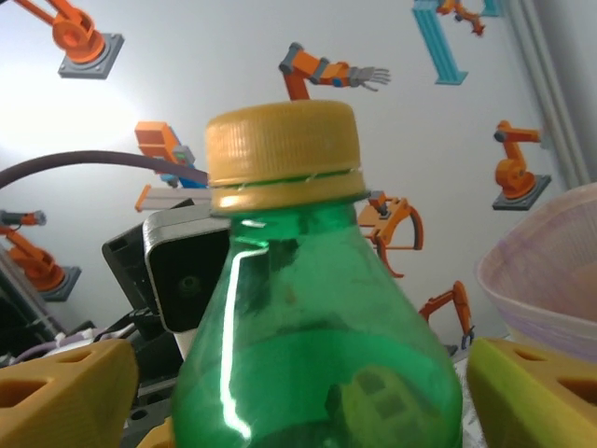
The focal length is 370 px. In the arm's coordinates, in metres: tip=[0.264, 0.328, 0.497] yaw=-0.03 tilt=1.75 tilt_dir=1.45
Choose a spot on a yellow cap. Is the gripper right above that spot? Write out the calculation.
Yellow cap: pixel (283, 154)
Spot straight below the gripper: (301, 357)
Error right in the image ≈ 0.018 m, after correcting for the viewing angle (in raw pixels, the point is left of the landing spot)
Error up in the image ≈ 0.001 m
Image right, in the arm's axes = (cos(yaw), sin(yaw)) = (cos(-0.03), sin(-0.03)) = (1.000, -0.030)
Image up, in the arm's axes = (-sin(yaw), cos(yaw)) = (0.030, 1.000)
Move = error right × image right + error up × image up = 0.018 × (1.000, -0.030) + 0.001 × (0.030, 1.000) = (0.018, 0.000) m
Target = tip + move = (0.264, 0.328) + (0.018, 0.000) = (0.282, 0.328) m
Length of the move = √(0.018² + 0.000²) = 0.018 m
Lined up (within 0.02 m)? 0.018 < 0.02, so yes
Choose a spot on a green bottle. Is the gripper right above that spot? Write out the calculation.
Green bottle: pixel (313, 354)
Spot straight below the gripper: (301, 357)
Error right in the image ≈ 0.006 m
Error up in the image ≈ -0.015 m
Image right, in the arm's axes = (cos(yaw), sin(yaw)) = (cos(-0.03), sin(-0.03)) = (1.000, -0.030)
Image up, in the arm's axes = (-sin(yaw), cos(yaw)) = (0.030, 1.000)
Move = error right × image right + error up × image up = 0.006 × (1.000, -0.030) + (-0.015) × (0.030, 1.000) = (0.006, -0.015) m
Target = tip + move = (0.264, 0.328) + (0.006, -0.015) = (0.270, 0.313) m
Length of the move = √(0.006² + (-0.015)²) = 0.016 m
Lined up (within 0.02 m)? 0.016 < 0.02, so yes
